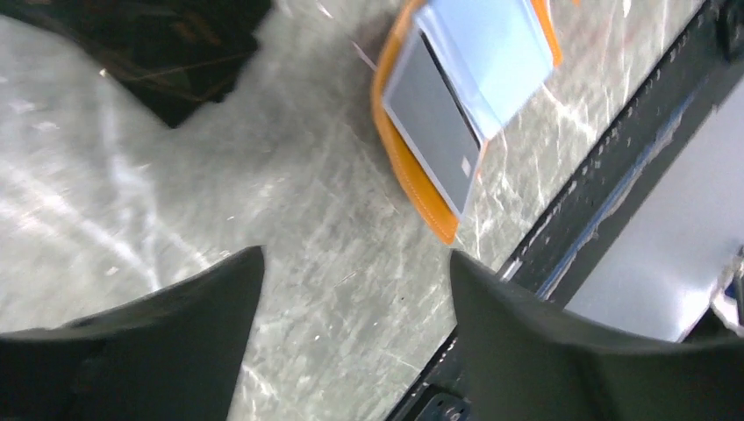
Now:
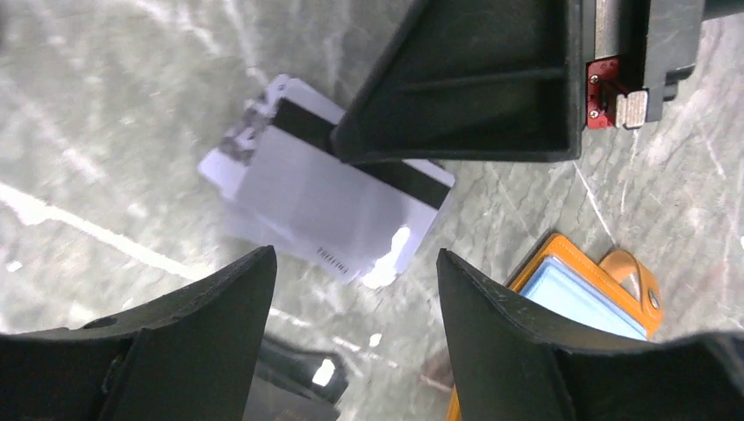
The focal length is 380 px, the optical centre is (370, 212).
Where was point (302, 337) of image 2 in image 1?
out of view
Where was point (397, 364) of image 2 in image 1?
[329, 14]
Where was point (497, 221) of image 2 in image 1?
out of view
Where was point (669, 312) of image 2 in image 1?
[566, 58]
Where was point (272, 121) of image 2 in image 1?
out of view
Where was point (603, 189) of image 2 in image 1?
out of view
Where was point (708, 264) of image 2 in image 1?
[599, 16]
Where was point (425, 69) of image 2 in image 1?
out of view
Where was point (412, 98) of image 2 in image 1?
out of view
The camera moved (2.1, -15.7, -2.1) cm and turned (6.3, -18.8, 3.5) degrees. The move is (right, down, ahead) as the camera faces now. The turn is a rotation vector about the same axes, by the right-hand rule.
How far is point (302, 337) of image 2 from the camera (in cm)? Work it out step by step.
Match in image 1: out of view, so can't triangulate
Estimated depth ~ 19.0 cm
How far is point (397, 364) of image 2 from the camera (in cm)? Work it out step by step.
Match in image 1: (329, 14)
Lens distortion: small
With the camera's turn undone = (329, 14) rotated by (-6.3, 18.8, -3.5) degrees = (444, 61)
Shift in y = 61 - 364 = -303 px
Pixels from centre = 61 - 212 = -151 px
Depth = (focal length * move down - pixels from centre * move ahead) / shift = (380 * (-15.7) - (-151) * (-2.1)) / (-303) = (-5966 - 317.1) / (-303) = -6283.1 / (-303) = 20.7 cm
